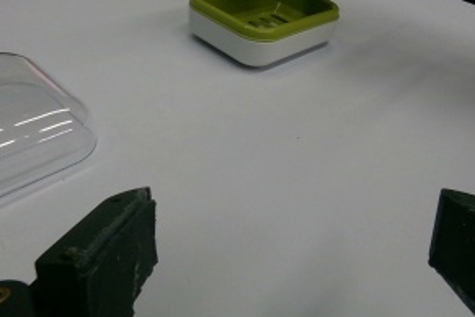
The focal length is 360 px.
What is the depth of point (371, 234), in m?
0.205
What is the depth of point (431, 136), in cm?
28.6
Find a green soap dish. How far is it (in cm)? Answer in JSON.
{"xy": [288, 26], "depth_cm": 29.6}
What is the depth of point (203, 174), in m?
0.214
